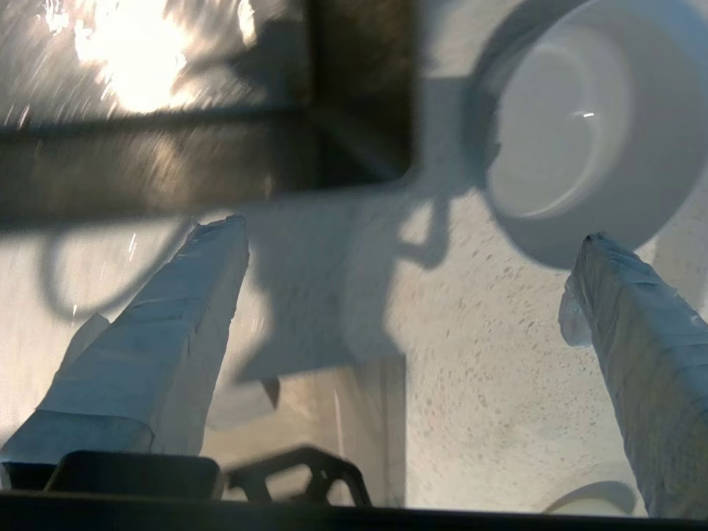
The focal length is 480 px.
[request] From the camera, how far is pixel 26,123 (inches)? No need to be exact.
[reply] About 14 inches.
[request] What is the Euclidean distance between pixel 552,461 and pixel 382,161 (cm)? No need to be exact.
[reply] I'd say 27 centimetres.
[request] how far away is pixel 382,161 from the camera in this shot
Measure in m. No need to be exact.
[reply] Looks like 0.25 metres.
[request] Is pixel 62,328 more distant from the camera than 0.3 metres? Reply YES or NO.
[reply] NO.
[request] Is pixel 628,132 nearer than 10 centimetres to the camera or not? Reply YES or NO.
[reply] NO.
